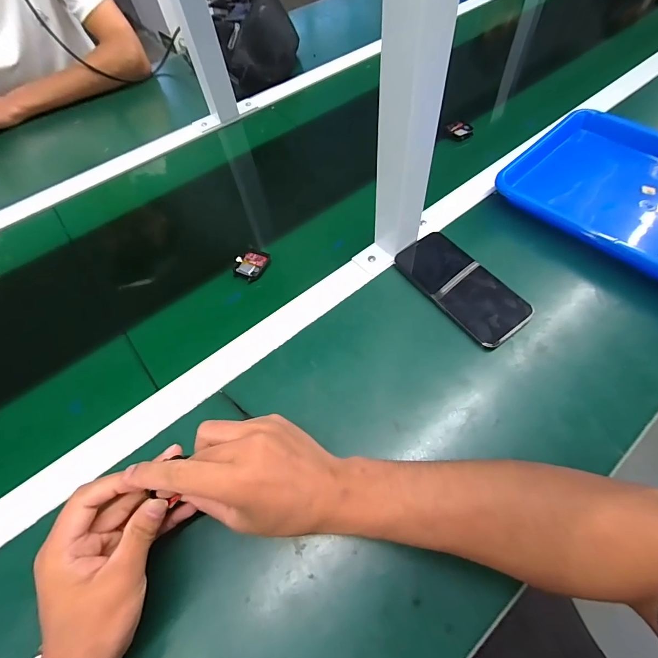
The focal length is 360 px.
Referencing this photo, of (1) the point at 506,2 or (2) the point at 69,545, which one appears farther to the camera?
(1) the point at 506,2

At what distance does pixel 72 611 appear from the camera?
0.234 meters

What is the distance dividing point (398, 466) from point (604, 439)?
0.206 meters

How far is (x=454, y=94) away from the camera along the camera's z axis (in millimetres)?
1539

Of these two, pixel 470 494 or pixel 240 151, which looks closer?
pixel 470 494

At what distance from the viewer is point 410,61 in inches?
10.50

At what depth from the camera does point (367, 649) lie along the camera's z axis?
0.274 meters

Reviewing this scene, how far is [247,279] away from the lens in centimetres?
45.2

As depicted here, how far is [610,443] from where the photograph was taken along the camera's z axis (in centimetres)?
32.4

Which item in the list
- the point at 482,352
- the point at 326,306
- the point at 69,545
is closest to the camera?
the point at 69,545

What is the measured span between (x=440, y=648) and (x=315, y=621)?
0.094m

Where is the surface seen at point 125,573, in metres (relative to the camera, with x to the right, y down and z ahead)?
(-0.135, 0.161, 0.249)

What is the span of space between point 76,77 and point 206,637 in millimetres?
902

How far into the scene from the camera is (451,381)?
0.367 meters

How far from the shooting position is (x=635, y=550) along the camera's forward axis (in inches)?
8.76

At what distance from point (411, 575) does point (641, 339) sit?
335 millimetres

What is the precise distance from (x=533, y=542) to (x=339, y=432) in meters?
0.178

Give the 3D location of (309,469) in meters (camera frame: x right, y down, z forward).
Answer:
(-0.013, 0.098, 0.259)

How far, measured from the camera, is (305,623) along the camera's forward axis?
0.285 meters

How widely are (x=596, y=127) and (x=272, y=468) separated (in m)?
0.651

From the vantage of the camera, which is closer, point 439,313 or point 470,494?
point 470,494

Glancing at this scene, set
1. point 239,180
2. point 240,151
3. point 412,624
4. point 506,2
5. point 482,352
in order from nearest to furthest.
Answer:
point 412,624, point 482,352, point 240,151, point 239,180, point 506,2

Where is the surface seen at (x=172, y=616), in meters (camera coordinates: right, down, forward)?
(-0.119, 0.219, 0.286)
